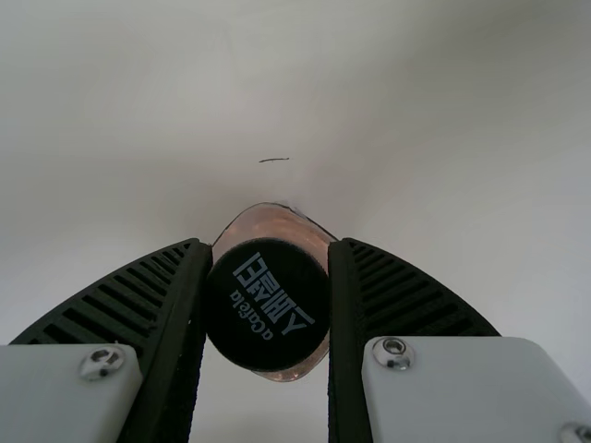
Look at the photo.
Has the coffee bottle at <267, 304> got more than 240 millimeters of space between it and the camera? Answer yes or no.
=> No.
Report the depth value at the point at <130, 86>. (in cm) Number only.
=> 28.4
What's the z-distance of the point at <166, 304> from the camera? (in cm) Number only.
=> 9.1
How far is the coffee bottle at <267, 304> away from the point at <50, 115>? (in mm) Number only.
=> 276
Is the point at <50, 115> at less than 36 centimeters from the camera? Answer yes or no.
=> Yes.
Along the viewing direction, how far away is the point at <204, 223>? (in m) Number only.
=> 0.273
